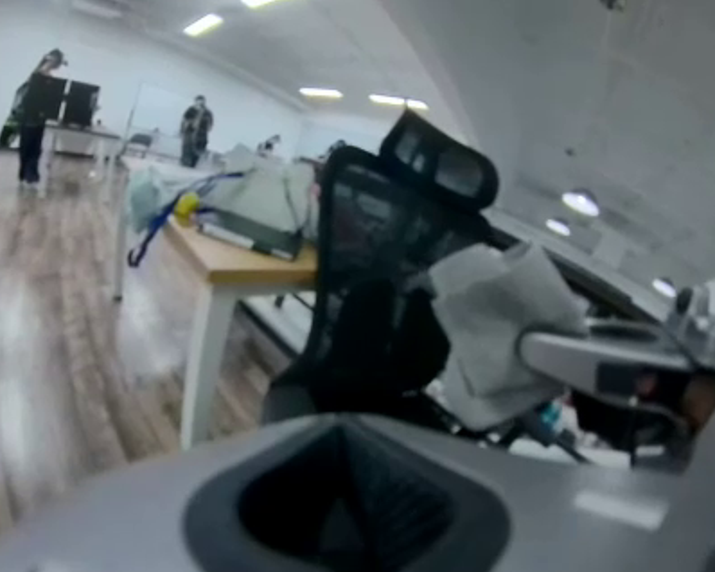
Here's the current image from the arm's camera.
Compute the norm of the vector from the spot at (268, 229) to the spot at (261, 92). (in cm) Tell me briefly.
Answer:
Between the spot at (268, 229) and the spot at (261, 92), the distance is 576.4 cm.
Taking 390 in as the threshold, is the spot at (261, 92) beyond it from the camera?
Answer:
No
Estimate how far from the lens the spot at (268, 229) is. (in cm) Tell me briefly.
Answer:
Measured from the camera, the spot at (268, 229) is 60.2 cm away.
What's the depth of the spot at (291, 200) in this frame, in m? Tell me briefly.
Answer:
Relative to the camera, the spot at (291, 200) sits at a depth of 0.632 m.
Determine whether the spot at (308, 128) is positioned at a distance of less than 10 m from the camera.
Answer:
Yes
